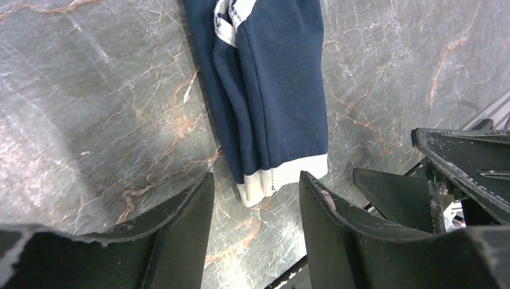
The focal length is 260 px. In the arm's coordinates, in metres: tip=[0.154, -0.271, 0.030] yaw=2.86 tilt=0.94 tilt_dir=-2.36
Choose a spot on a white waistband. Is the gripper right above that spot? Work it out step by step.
White waistband: at (282, 179)
Where the gripper would land: (251, 176)
Error right in the image ≈ 0.022 m
Error up in the image ≈ -0.005 m
Image right, in the arm's axes = (cos(yaw), sin(yaw)) = (cos(2.86), sin(2.86)) = (-0.961, 0.278)
Image up, in the arm's axes = (-sin(yaw), cos(yaw)) = (-0.278, -0.961)
Move = error right · image right + error up · image up = 0.022 · (-0.961, 0.278) + (-0.005) · (-0.278, -0.961) = (-0.020, 0.011) m
Goal = tip + move = (0.154, -0.271) + (-0.020, 0.011) = (0.134, -0.260) m
Length of the move = √((-0.020)² + 0.011²) = 0.023 m
Lined up (within 0.02 m)? 0.023 ≥ 0.02, so no
